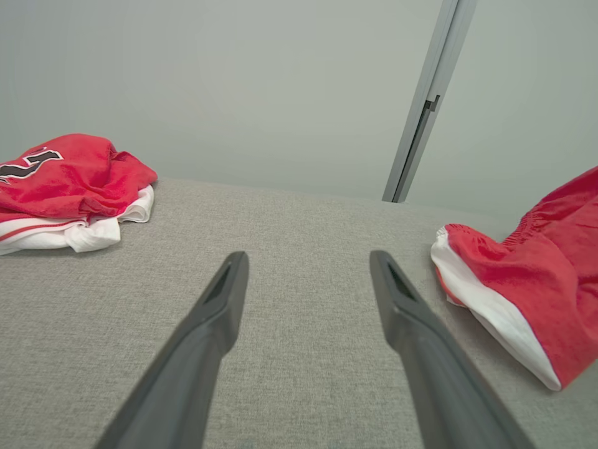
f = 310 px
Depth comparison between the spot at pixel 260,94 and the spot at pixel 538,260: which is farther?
The spot at pixel 260,94.

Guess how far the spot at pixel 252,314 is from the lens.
0.230 m.

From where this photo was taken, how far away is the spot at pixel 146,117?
0.646 m.

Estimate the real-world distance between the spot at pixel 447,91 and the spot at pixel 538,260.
0.539 m.

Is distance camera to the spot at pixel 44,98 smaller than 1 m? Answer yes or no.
Yes.

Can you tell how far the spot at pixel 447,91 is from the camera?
0.641 m.

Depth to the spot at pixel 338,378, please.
0.196 m.

